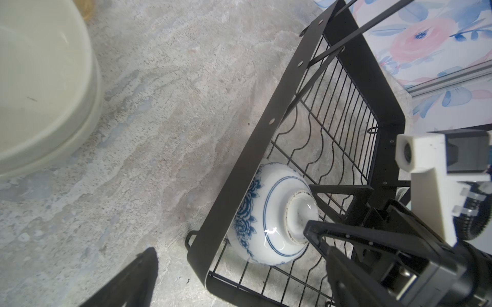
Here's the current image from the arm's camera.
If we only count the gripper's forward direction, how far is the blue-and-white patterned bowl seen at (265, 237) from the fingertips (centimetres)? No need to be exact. About 5 cm along the axis.
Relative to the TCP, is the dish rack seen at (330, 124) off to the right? yes
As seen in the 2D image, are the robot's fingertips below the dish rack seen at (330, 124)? Yes.
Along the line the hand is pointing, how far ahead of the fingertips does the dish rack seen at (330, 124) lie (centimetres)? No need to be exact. Approx. 27 cm.
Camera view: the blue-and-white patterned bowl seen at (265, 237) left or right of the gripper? Right, as far as I can tell.
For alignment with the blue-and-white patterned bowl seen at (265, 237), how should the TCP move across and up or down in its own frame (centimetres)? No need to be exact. You'd move 2 cm right and 4 cm down.
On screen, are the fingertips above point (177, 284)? Yes.
